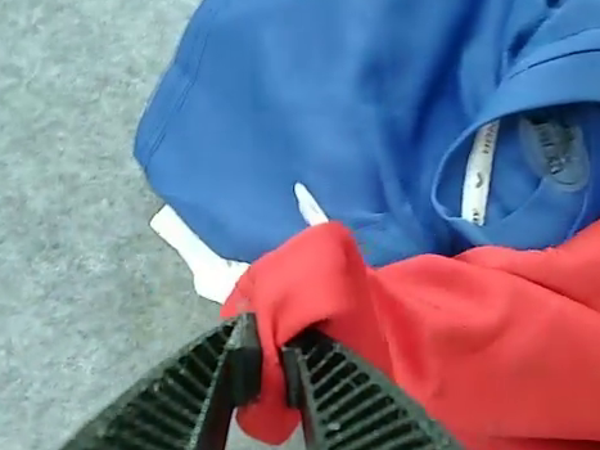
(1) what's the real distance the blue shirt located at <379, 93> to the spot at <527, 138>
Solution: 5.6 centimeters
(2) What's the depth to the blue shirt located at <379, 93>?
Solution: 19.9 centimeters
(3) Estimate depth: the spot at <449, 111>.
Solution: 21.2 centimeters
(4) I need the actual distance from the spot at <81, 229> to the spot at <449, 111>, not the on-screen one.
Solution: 16.1 centimeters
